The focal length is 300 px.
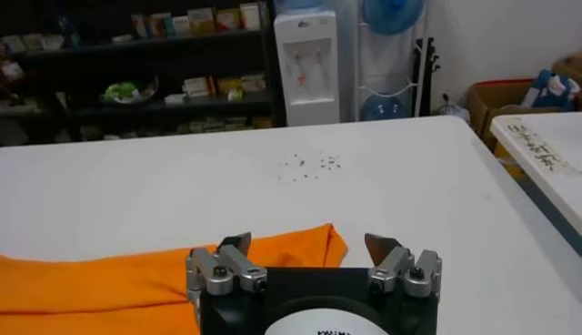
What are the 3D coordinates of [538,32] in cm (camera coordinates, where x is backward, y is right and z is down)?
(-167.5, 138.5, -77.1)

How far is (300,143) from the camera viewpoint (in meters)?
0.625

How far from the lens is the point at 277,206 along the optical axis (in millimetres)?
477

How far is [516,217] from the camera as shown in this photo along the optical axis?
39.9 cm

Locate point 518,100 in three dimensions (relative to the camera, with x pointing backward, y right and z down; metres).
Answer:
(-1.831, 1.393, -0.422)

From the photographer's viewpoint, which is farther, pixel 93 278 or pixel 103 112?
pixel 103 112

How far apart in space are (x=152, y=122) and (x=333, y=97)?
134.3 centimetres

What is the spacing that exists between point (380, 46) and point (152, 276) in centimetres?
180.7

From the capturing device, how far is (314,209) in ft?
1.512

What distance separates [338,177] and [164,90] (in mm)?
1912

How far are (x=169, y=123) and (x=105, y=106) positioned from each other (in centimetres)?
40.6

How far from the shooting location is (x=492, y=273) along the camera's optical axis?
13.33 inches

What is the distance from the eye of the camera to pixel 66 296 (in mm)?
379

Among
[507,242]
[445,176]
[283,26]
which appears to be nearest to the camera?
[507,242]

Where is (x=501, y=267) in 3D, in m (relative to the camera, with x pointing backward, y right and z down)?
(-0.344, 0.242, 0.115)

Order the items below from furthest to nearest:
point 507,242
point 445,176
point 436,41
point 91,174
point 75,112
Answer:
point 75,112, point 436,41, point 91,174, point 445,176, point 507,242

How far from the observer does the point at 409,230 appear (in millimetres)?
405

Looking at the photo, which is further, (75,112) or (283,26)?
(75,112)

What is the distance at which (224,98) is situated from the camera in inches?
72.41

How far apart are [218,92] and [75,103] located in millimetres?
991

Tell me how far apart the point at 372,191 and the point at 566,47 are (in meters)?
2.033

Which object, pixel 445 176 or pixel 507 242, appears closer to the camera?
pixel 507 242

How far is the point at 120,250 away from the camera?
17.22 inches
